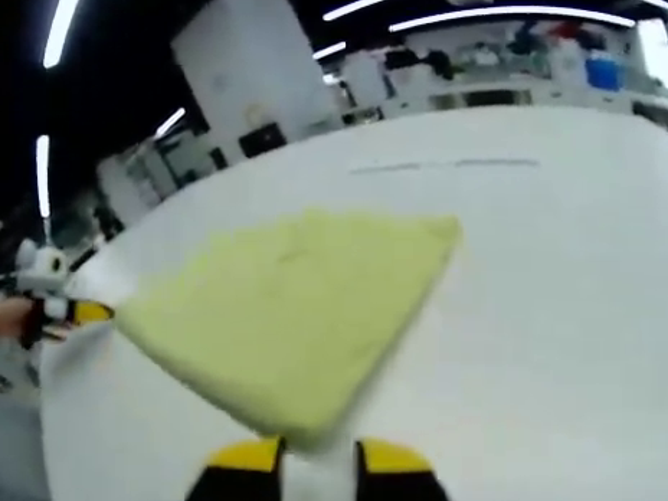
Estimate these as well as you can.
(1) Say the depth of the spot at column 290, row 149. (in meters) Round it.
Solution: 1.20 m or so.
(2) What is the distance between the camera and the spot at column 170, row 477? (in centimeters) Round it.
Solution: About 12 cm from the camera.
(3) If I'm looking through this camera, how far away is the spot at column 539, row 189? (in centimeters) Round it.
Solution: Close to 26 cm.
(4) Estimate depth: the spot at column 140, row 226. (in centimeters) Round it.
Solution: It's about 120 cm away.
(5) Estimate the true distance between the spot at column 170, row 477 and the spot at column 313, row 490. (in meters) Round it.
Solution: Just about 0.09 m.
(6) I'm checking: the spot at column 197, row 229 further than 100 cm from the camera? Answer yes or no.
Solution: no
